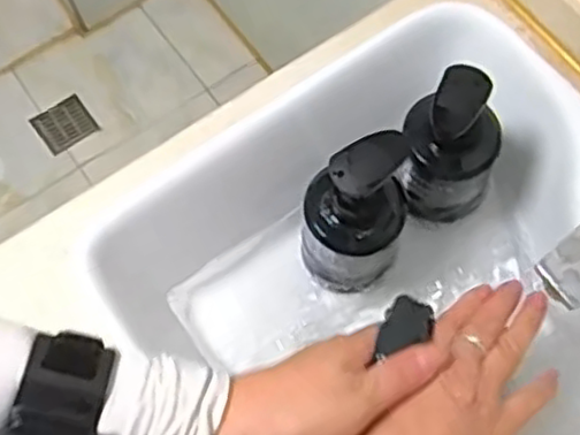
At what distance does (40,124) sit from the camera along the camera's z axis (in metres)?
1.601

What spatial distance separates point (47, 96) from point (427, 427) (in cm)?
140.1

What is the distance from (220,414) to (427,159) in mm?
279

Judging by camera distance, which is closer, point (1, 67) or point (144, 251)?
point (144, 251)

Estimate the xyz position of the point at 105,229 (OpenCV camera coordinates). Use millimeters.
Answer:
(-124, 8, 534)

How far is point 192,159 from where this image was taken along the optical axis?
1.788ft

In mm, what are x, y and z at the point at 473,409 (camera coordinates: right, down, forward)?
(97, 101, 405)

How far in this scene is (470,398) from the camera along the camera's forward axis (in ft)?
1.334

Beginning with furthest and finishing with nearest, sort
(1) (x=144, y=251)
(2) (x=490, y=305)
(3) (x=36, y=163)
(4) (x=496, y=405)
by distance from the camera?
(3) (x=36, y=163), (1) (x=144, y=251), (2) (x=490, y=305), (4) (x=496, y=405)

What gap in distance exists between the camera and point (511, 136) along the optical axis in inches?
23.50

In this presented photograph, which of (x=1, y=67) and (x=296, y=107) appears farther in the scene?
(x=1, y=67)

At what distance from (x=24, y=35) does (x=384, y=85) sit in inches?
48.59

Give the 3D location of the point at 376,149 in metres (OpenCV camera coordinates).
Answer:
(0.053, -0.042, 0.477)

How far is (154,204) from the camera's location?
54.6cm

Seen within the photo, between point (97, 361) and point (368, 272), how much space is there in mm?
279

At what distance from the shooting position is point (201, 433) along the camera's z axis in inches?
13.97

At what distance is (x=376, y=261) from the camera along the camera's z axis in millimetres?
590

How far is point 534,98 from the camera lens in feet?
1.930

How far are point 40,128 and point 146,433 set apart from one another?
1.354m

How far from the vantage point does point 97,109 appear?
1.620 m

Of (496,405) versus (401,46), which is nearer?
(496,405)

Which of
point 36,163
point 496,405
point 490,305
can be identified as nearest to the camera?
point 496,405

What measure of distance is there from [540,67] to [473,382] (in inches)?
11.02
